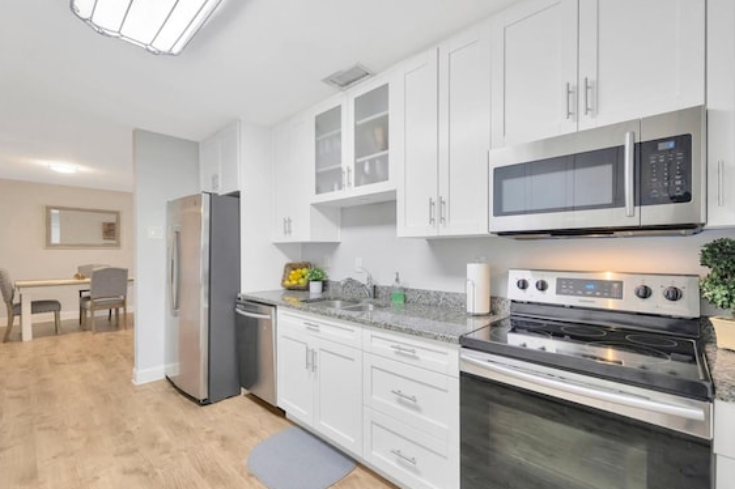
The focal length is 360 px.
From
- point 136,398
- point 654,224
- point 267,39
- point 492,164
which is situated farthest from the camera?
point 136,398

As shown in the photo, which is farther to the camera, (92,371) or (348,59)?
(92,371)

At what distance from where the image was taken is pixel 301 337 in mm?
2362

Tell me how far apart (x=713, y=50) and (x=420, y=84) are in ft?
4.13

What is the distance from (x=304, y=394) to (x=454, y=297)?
117cm

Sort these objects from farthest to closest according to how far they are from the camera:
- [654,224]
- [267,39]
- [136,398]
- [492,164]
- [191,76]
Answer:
[136,398] → [191,76] → [267,39] → [492,164] → [654,224]

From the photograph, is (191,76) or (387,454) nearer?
(387,454)

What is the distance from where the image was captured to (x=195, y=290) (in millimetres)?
2951

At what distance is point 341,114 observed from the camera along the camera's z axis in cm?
255

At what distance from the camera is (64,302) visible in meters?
6.49

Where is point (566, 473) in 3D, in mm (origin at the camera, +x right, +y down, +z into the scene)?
(674, 775, 1150)

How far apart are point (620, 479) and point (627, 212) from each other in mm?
901

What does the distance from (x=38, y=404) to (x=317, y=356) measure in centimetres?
253

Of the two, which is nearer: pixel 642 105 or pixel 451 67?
pixel 642 105

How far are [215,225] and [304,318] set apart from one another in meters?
1.19

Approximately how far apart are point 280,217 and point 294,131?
0.74 meters

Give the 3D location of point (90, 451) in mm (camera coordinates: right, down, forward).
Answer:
(-1700, 1283, 2245)

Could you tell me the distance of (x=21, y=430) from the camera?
2.53 metres

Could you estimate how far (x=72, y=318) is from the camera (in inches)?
260

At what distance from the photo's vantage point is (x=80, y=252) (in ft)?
21.8

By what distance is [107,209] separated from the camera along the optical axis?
6.91 metres

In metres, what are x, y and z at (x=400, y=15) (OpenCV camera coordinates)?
(0.17, -1.12, 1.77)

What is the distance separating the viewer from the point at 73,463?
2.13m
